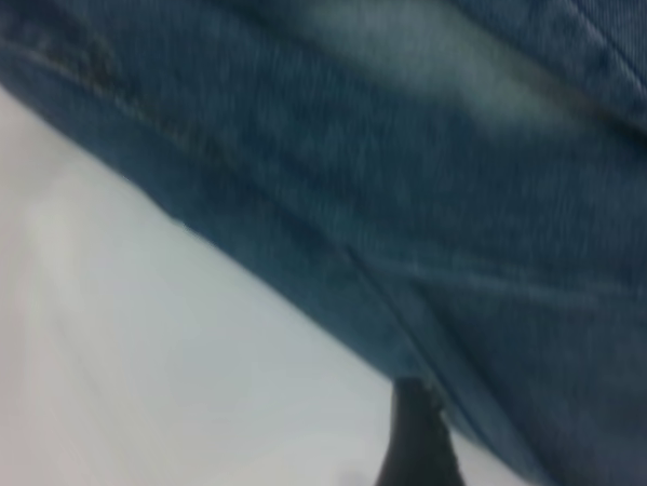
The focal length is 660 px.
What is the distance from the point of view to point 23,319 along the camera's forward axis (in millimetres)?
269

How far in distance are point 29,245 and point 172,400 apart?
8.9cm

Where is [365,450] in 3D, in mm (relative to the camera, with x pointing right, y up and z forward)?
(16, -77, 245)

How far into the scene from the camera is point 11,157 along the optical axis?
281 millimetres

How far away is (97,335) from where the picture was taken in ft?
0.865

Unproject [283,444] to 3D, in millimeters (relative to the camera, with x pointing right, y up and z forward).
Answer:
(-15, -76, 248)

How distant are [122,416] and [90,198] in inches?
3.53

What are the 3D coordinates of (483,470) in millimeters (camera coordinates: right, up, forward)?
(57, -81, 235)

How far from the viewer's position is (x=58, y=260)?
271 millimetres

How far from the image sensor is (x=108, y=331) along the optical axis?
26.3 cm

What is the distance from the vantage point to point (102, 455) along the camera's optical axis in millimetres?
254

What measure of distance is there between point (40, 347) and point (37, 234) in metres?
0.046

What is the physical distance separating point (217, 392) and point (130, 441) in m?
0.039

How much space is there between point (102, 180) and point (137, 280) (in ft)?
0.147

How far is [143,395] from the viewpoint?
0.844 feet

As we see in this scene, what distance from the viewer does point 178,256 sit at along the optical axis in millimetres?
264

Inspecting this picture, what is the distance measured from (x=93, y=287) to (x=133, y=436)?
0.061m

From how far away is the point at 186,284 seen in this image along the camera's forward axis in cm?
26.2
